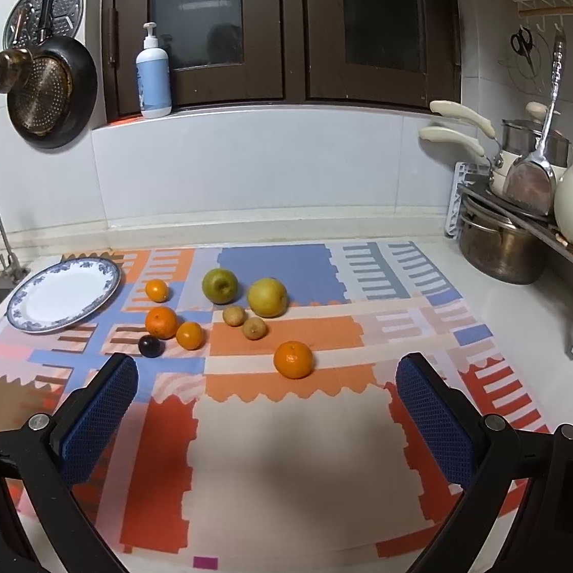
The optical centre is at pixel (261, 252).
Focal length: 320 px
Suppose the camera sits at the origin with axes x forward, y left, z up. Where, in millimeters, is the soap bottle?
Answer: (437, 196, 346)
